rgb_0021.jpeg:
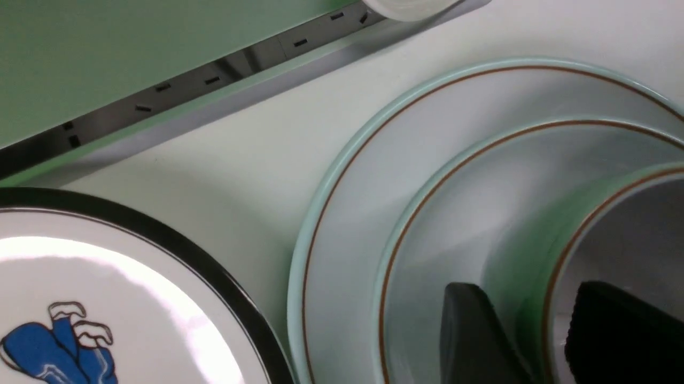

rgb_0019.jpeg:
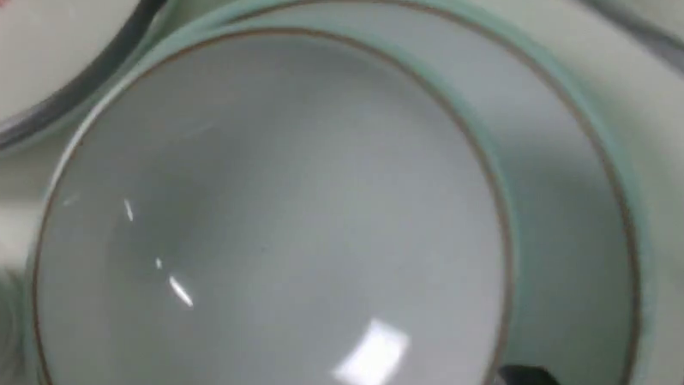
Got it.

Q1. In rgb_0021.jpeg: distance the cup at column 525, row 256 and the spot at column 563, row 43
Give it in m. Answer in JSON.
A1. {"estimate_m": 0.085}

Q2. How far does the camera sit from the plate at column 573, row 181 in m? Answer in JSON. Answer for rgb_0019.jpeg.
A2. {"estimate_m": 0.224}

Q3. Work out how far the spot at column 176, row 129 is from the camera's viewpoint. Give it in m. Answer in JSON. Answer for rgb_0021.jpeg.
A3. {"estimate_m": 0.168}

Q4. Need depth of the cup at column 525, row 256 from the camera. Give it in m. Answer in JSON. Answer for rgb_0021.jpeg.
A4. {"estimate_m": 0.168}

